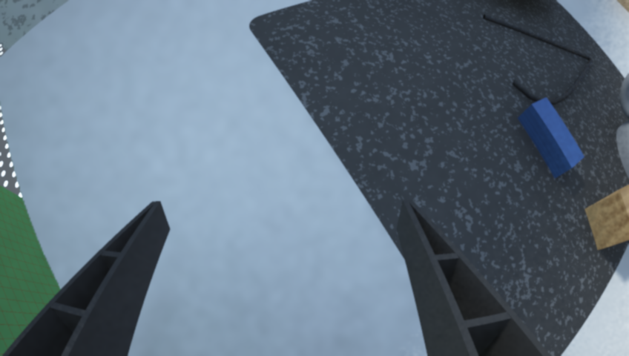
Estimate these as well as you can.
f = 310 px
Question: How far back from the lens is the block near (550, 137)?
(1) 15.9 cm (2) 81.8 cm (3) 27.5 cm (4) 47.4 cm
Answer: 1

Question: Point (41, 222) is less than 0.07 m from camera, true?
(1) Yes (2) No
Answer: 2

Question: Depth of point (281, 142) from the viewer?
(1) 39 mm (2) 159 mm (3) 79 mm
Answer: 2

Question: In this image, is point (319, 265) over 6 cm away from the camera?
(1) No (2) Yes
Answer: 2

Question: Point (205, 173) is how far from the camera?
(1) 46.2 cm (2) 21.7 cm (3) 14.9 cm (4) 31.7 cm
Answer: 3

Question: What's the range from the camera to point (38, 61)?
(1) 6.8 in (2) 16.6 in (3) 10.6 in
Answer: 1

